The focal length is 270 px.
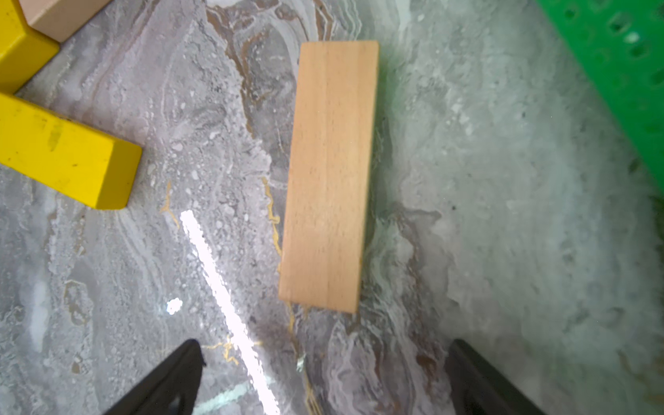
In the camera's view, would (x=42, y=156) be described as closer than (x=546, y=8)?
No

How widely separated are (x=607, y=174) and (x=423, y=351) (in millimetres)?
85

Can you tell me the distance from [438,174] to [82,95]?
176 mm

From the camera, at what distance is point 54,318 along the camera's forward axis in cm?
13.0

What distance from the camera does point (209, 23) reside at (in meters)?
0.120

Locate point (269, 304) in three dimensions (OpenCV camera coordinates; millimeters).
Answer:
(-26, 38, 112)

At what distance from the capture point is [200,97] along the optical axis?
12.0 centimetres

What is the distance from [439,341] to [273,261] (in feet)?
0.229

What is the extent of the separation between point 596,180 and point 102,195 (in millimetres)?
191

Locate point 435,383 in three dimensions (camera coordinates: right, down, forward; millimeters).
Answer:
(38, 60, 101)

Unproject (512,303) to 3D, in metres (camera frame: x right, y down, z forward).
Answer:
(0.064, 0.032, 0.098)

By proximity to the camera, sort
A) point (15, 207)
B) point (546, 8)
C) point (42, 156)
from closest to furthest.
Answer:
point (546, 8)
point (42, 156)
point (15, 207)

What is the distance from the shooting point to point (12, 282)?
136mm

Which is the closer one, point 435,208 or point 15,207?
point 435,208

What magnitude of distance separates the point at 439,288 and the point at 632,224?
0.064 meters

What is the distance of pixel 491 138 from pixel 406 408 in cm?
9.9

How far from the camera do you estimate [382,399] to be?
10.4cm

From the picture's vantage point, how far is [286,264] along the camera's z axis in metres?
0.097

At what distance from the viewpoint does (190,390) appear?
88 mm

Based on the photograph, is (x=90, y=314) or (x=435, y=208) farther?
(x=90, y=314)

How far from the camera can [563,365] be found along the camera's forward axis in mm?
95

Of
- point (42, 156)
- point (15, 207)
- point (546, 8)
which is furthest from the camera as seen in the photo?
point (15, 207)

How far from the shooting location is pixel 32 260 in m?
0.134
